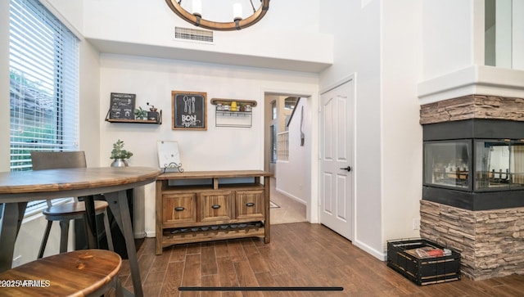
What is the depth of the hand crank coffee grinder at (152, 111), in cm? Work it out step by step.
Edge pixels: (148, 102), (149, 120)
Physical span ≈ 23.8 cm
Apparent span = √((149 − 148)² + (120 − 102)²) = 18 px
Focal length ≈ 230 px
Depth = focal length × physical span ÷ apparent span = 230 × 23.8 ÷ 18 = 304.1 cm
